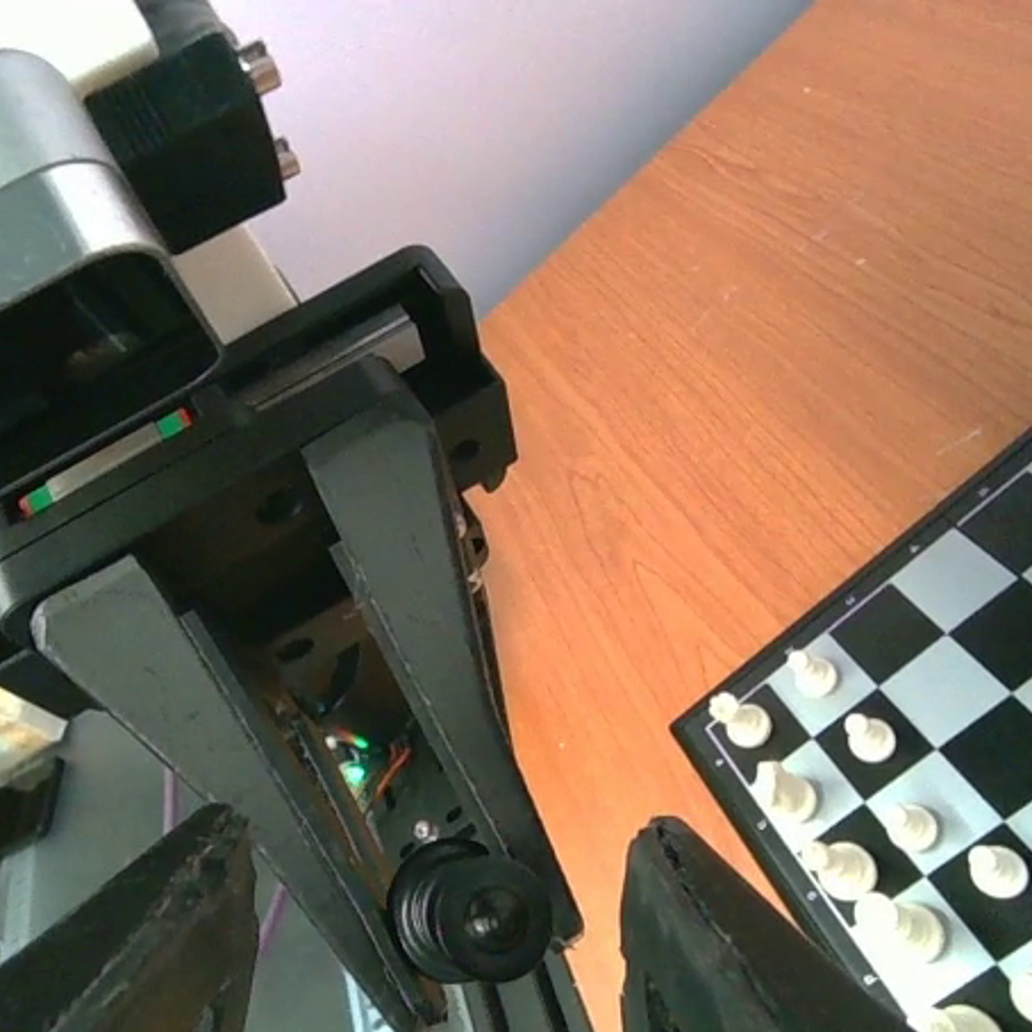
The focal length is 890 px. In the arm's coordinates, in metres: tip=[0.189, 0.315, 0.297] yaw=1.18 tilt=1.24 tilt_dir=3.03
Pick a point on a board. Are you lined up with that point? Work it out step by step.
Board: pixel (999, 635)
Spot straight below the gripper: (565, 891)
Offset right in the image ≈ 0.038 m
Offset up in the image ≈ 0.136 m
Image right, in the arm's axes = (cos(yaw), sin(yaw)) = (cos(1.18), sin(1.18)) = (0.381, 0.925)
Image up, in the arm's axes = (-sin(yaw), cos(yaw)) = (-0.925, 0.381)
Move = offset right × image right + offset up × image up = 0.038 × (0.381, 0.925) + 0.136 × (-0.925, 0.381) = (-0.111, 0.087) m
Goal = tip + move = (0.189, 0.315) + (-0.111, 0.087) = (0.078, 0.402) m
Distance to move = √((-0.111)² + 0.087²) = 0.141 m
Lined up (within 0.02 m)? 0.141 ≥ 0.02, so no
